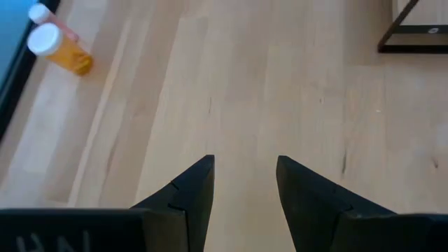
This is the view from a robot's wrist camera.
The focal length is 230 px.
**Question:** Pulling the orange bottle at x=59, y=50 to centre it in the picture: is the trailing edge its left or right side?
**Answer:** left

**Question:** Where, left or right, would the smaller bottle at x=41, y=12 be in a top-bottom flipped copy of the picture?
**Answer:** left

